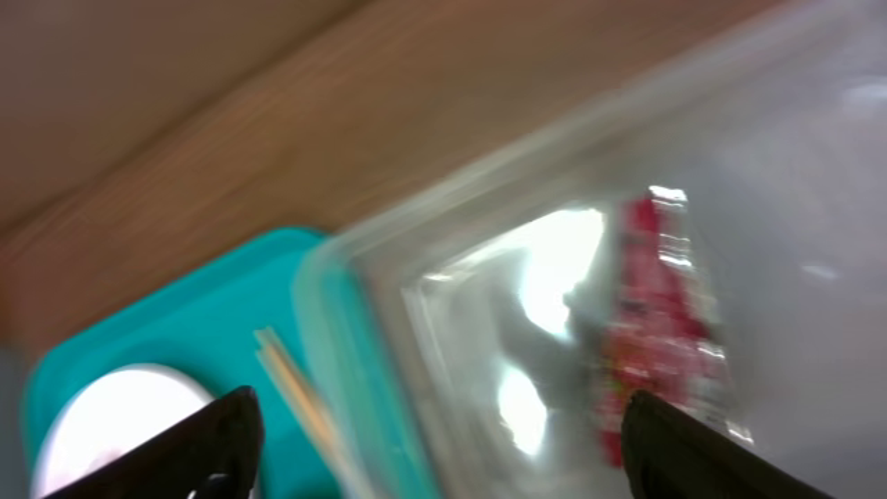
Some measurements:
- Checking: how far is the teal tray seen at (186, 327) from my camera right now in inches? A rough figure will do. Digits only.
= 13
- left or right for the teal tray seen at (186, 327)
= left
